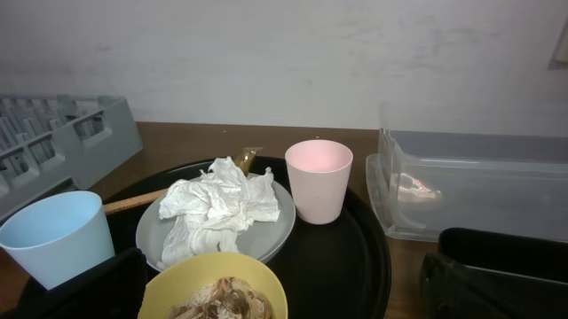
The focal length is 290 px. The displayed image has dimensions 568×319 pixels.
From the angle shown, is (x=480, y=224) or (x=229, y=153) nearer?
(x=480, y=224)

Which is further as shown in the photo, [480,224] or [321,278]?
[480,224]

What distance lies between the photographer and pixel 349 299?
26.5 centimetres

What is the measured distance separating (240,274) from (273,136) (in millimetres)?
367

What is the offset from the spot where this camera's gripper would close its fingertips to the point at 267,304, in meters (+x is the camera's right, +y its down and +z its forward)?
(-0.011, 0.085, 0.141)

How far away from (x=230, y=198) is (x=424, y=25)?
446mm

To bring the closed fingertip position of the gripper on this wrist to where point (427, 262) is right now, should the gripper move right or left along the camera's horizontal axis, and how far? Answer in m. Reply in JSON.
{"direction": "right", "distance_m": 0.046}

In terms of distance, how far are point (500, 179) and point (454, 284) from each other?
25.3 centimetres

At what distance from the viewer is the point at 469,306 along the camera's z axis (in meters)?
0.070

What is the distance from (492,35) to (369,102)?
22.5 centimetres

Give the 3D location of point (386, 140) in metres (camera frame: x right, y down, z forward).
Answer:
(0.124, -0.022, 0.341)

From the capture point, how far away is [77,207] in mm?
283

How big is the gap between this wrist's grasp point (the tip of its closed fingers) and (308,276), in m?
0.215

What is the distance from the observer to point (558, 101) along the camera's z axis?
51.5 cm

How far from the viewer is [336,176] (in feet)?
0.998

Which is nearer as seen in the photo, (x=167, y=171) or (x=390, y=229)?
(x=390, y=229)

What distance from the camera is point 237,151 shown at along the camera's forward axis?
53.7 centimetres

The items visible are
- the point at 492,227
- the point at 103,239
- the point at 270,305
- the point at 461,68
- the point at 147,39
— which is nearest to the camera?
the point at 270,305

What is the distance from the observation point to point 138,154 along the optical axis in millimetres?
548

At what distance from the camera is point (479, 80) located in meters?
0.521

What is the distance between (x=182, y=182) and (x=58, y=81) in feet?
1.909

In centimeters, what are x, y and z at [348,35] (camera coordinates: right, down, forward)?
(12.2, -22.7, 52.5)

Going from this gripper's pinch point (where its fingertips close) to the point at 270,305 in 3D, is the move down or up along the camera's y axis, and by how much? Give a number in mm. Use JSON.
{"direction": "down", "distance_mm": 84}

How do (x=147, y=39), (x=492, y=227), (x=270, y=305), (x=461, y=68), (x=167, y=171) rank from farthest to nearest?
(x=147, y=39), (x=461, y=68), (x=167, y=171), (x=492, y=227), (x=270, y=305)

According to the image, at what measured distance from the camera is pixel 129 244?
0.339m

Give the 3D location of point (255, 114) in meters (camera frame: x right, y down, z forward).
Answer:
(-0.058, -0.098, 0.635)

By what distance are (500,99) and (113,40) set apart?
30.88 inches
